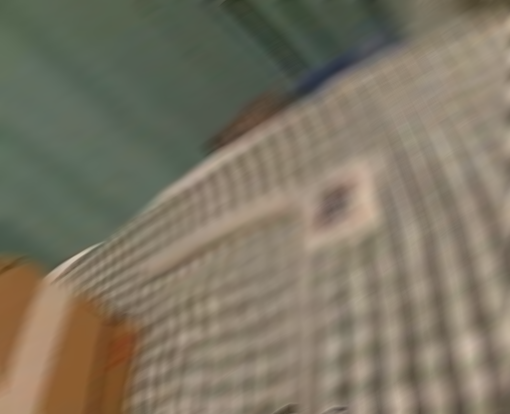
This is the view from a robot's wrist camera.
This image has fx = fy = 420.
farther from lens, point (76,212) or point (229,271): Point (76,212).
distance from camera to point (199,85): 61.9 inches.
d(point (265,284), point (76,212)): 33.2 inches.
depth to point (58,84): 41.5 inches.
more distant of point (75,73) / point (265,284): Point (75,73).
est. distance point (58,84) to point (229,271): 40.2 inches.
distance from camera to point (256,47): 73.9 inches.
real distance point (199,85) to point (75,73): 21.7 inches.
